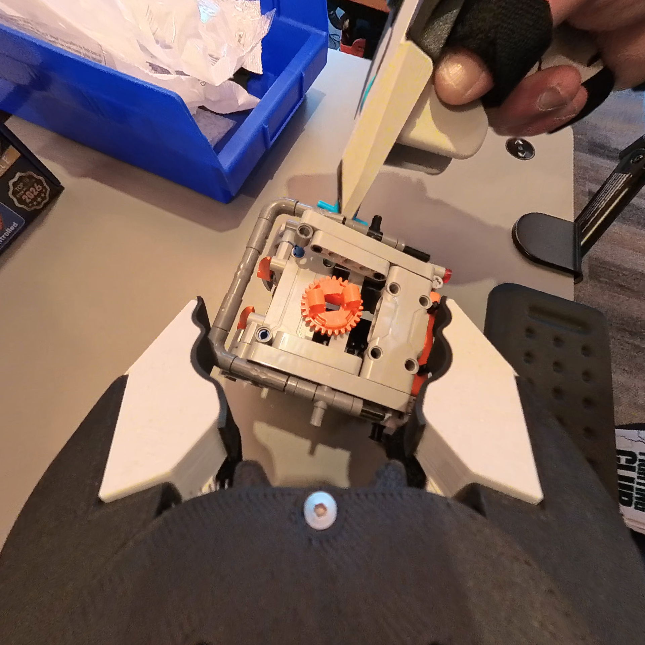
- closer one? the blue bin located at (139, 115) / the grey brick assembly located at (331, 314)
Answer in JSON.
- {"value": "grey brick assembly"}
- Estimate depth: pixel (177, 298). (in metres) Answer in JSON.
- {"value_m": 0.227}
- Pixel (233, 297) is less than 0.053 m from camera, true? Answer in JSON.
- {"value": false}
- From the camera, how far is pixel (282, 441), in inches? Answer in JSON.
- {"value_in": 7.8}
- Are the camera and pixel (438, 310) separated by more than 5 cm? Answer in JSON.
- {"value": true}
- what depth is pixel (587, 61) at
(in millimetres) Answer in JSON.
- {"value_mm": 134}
